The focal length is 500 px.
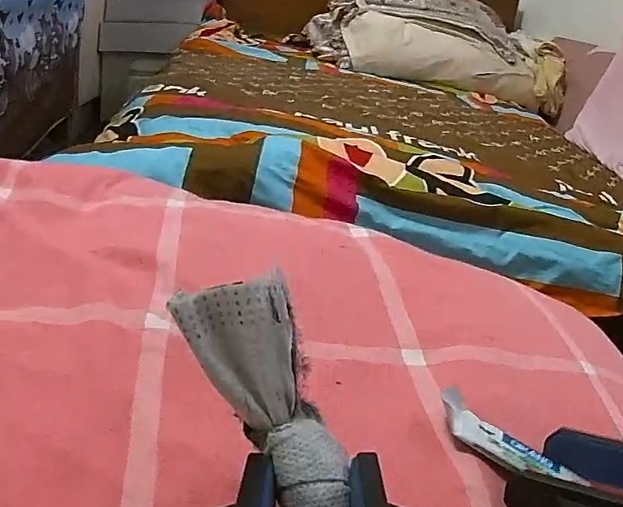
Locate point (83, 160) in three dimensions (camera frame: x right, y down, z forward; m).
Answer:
(-0.246, -0.111, 0.502)

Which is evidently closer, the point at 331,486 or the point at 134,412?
the point at 331,486

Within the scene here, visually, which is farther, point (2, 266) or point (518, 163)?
point (518, 163)

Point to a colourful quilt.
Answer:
(398,156)

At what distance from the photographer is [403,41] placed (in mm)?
1774

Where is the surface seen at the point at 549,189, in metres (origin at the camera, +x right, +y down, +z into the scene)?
(0.493, -0.151, 0.959)

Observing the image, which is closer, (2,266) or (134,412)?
(134,412)

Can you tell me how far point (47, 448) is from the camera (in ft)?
0.416

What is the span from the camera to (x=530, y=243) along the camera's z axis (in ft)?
1.966

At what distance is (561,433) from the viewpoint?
0.544ft

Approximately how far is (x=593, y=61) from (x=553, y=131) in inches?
18.10

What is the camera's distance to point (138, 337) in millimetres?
174

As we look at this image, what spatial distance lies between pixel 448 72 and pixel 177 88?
1206mm

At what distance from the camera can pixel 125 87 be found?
189.8cm

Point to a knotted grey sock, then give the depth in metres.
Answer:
[273,400], 0.113 metres

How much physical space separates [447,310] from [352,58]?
1.700 metres

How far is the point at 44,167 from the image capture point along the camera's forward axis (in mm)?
273

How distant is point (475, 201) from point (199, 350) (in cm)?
59.8

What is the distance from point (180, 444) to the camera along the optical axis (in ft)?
0.458
